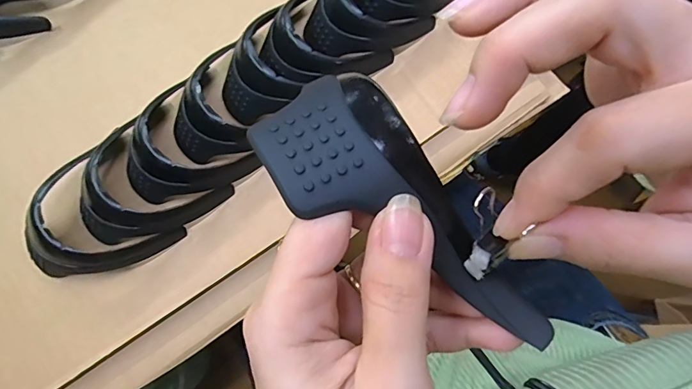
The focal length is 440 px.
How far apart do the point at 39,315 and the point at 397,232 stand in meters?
0.274

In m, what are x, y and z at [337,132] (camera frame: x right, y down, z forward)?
(-0.003, -0.019, 0.136)

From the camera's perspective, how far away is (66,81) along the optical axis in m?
0.312

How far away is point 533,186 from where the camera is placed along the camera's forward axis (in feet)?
0.412

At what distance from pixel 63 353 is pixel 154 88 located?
18.5cm

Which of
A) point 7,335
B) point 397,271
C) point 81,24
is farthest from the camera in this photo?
point 81,24

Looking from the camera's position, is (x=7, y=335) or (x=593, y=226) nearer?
(x=593, y=226)

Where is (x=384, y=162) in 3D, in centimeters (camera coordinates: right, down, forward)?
(1.2, -1.0, 13.8)

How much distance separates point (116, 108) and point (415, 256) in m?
0.265

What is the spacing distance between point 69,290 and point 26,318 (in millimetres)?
33

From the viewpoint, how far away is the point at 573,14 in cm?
10.5

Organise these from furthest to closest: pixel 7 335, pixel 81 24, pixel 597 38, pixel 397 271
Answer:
1. pixel 81 24
2. pixel 7 335
3. pixel 397 271
4. pixel 597 38

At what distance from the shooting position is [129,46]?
0.319m

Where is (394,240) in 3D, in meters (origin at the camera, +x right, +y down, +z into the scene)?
(0.014, 0.014, 0.132)

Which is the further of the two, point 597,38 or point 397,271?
point 397,271

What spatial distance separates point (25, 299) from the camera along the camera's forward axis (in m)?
0.288

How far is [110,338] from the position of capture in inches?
11.36

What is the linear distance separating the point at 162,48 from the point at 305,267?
258 mm

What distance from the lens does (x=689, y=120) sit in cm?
10.7

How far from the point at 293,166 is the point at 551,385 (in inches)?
7.32

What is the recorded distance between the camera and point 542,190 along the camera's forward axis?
0.123 meters

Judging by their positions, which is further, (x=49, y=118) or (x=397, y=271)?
(x=49, y=118)

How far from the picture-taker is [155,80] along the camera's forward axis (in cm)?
31.5
